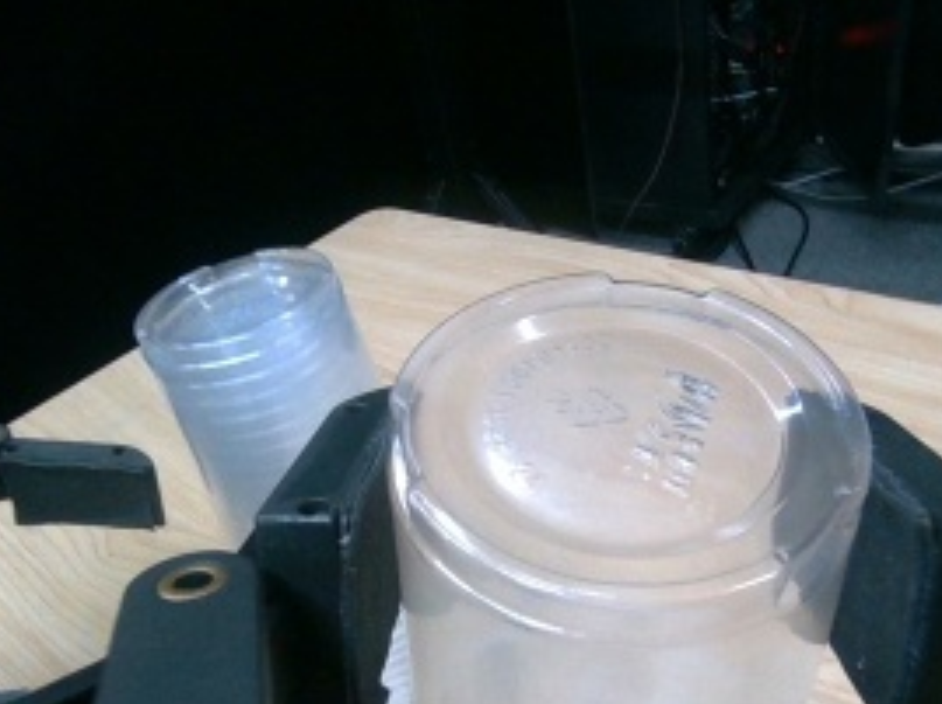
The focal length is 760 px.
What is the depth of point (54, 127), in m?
1.055
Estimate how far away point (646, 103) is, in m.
1.482
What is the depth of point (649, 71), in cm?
144.2
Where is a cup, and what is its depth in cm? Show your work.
Pixel: (632, 450)
Endpoints: (400, 553), (845, 553)
Size in the image = 845 - 400 = 445 px
Real size: about 4.5 cm
Distance from the camera = focal length * real size / size in the image = 760 * 4.5 / 445 = 7.7 cm
